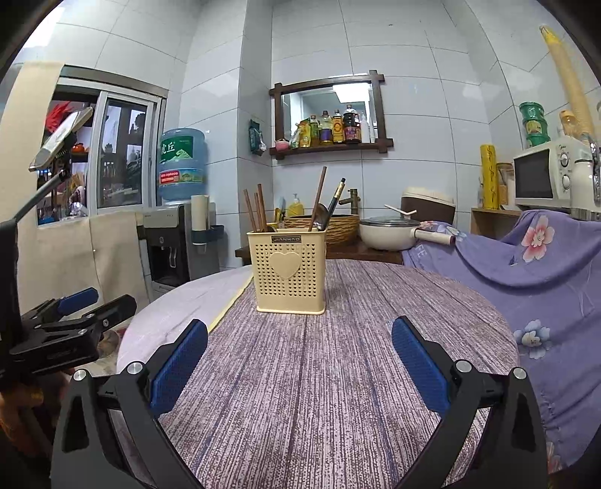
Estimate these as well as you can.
camera distance: the spot at (111, 283) less than the spot at (378, 395)? Write 1 for yes and 0 for no. 0
Tell me how far into the scene the spot at (398, 359) sits, measured from the camera. Answer in cm. 26.5 cm, roughly.
If I'm looking through this camera, how far away is the spot at (402, 151)? Answer in cm. Its depth is about 118.4 cm.
Find the distance between the spot at (161, 271) and the camera. Answer in cm. About 110.2 cm from the camera.
From this vantage point, how far off is the spot at (122, 192)? Answer in cm. Somewhere near 98.5 cm.
Judging from the image, how far is the spot at (161, 271) from the spot at (378, 395)? Answer in cm. That's roughly 123.1 cm.
